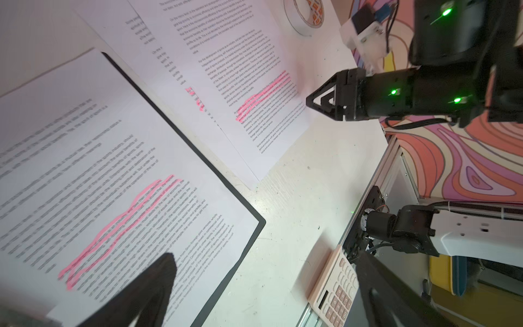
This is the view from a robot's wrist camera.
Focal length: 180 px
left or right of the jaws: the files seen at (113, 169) Left
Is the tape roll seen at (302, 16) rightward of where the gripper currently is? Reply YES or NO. YES
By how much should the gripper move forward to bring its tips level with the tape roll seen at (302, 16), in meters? 0.370 meters
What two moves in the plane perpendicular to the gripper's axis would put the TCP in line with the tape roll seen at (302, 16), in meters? 0.082 meters to the right, then 0.162 meters up
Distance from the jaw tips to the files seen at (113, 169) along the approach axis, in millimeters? 122 millimeters
